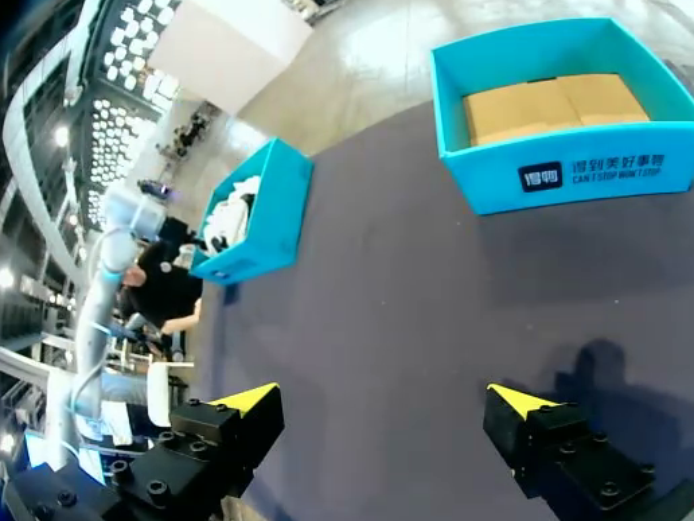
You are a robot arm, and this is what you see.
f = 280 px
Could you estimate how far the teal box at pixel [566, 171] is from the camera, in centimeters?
approx. 25.1 cm

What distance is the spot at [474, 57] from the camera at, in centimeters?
approx. 38.4 cm

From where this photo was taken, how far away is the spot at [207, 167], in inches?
approx. 200.6 in

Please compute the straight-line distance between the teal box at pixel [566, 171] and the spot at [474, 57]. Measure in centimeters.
approx. 30.3 cm

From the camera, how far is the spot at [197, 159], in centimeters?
approx. 618.3 cm

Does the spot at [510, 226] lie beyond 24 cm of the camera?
yes

